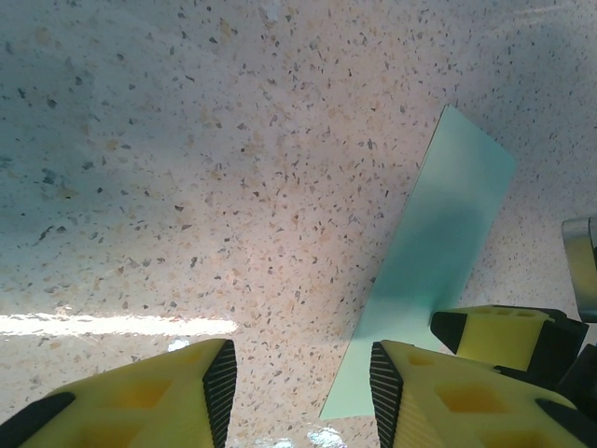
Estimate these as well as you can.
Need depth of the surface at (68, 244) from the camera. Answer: 4.4 in.
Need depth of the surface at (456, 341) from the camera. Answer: 8.9 in.
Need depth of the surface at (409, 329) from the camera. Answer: 9.3 in.
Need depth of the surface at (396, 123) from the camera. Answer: 7.1 in.
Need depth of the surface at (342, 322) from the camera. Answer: 7.7 in.
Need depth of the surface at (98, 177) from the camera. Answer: 4.4 in.
